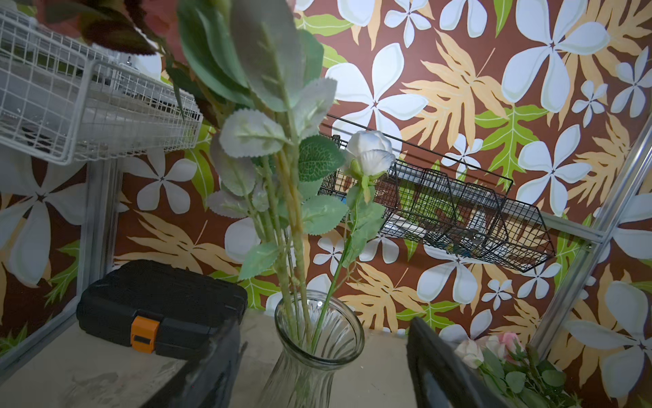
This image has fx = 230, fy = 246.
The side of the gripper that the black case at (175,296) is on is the left.
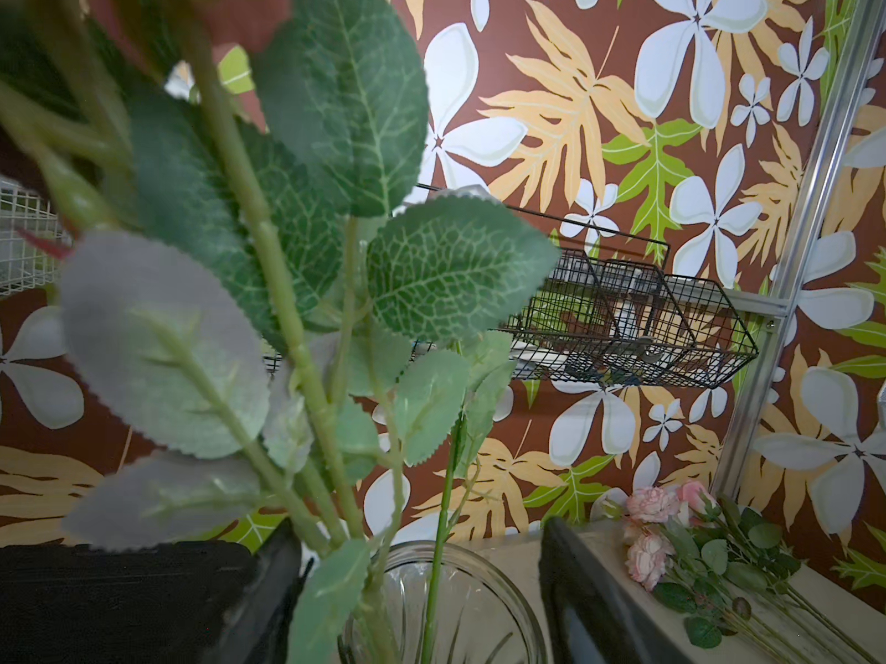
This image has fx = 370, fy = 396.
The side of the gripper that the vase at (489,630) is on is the right.
